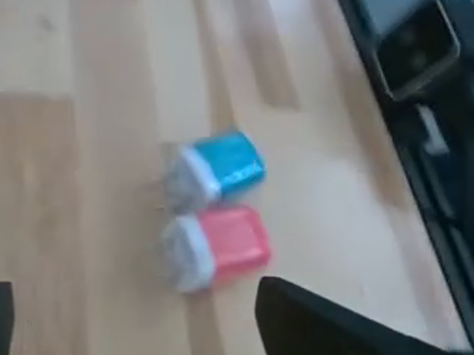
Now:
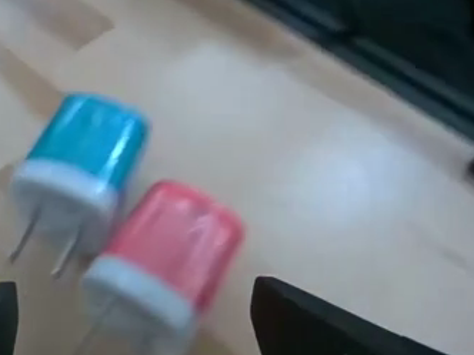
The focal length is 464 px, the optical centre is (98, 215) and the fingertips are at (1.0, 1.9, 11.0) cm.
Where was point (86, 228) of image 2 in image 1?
[193, 199]
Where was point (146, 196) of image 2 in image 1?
[235, 207]
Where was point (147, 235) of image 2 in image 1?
[220, 225]
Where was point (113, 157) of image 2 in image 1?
[232, 176]
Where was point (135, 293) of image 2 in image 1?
[194, 243]
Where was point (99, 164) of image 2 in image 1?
[222, 174]
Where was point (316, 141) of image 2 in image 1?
[363, 263]
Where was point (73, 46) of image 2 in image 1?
[264, 103]
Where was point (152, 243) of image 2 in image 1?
[219, 230]
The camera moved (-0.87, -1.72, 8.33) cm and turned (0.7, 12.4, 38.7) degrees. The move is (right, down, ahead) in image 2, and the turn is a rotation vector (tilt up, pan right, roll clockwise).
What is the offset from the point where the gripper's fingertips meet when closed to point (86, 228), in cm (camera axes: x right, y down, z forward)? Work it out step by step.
Match in image 1: (193, 199)
Lens distortion: small
With the camera's turn undone = (193, 199) rotated by (-0.7, -12.4, -38.7) degrees = (70, 182)
Parallax in y = 182 − 228 = -46 px
Pixels from centre = 182 − 215 = -33 px
Depth = (focal length × move down − pixels from centre × move ahead) / parallax = (464 × (-1.72) − (-33) × 8.33) / (-46) = (-798.08 − (-274.89)) / (-46) = -523.19 / (-46) = 11.4 cm
Right of the camera = (x − centre x) × depth / focal length = (86 − 98) × 11.4 / 464 = -0.3 cm
Down from the camera = (y − centre y) × depth / focal length = (228 − 215) × 11.4 / 464 = 0.3 cm
Offset = (right, down, depth) − fingertips = (-0.3, 0.3, 11.4) − (1.0, 1.9, 11.0) = (-1.3, -1.6, 0.4) cm
Between the fingers? maybe
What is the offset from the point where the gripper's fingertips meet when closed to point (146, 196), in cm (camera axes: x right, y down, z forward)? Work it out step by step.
Match in image 1: (235, 207)
Lens distortion: small
With the camera's turn undone = (235, 207) rotated by (-0.7, -12.4, -38.7) degrees = (106, 164)
Parallax in x = 106 − 146 = -40 px
Pixels from centre = 106 − 98 = 8 px
Depth = (focal length × move right − pixels from centre × move ahead) / parallax = (464 × (-0.87) − 8 × 8.33) / (-40) = (-403.68 − 66.64) / (-40) = -470.32 / (-40) = 11.8 cm
Right of the camera = (x − centre x) × depth / focal length = (146 − 98) × 11.8 / 464 = 1.2 cm
Down from the camera = (y − centre y) × depth / focal length = (196 − 215) × 11.8 / 464 = -0.5 cm
Offset = (right, down, depth) − fingertips = (1.2, -0.5, 11.8) − (1.0, 1.9, 11.0) = (0.2, -2.4, 0.8) cm
Between the fingers? no
